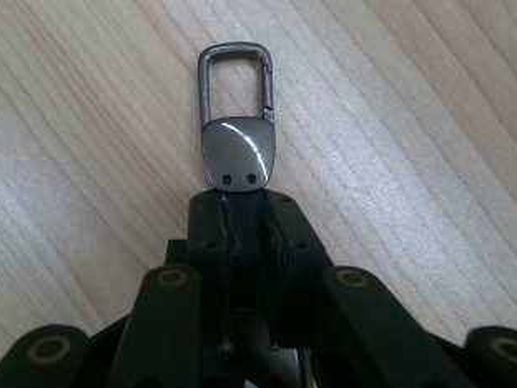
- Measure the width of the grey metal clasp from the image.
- 2.0 cm
